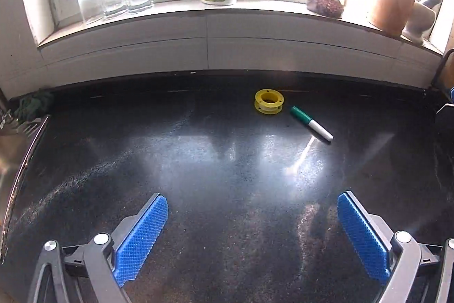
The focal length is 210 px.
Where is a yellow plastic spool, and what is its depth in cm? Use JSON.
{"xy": [269, 101], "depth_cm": 42.8}
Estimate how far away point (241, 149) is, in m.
0.346
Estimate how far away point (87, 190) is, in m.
0.263
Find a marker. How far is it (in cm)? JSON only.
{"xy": [296, 111], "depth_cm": 40.2}
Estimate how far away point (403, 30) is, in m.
0.383
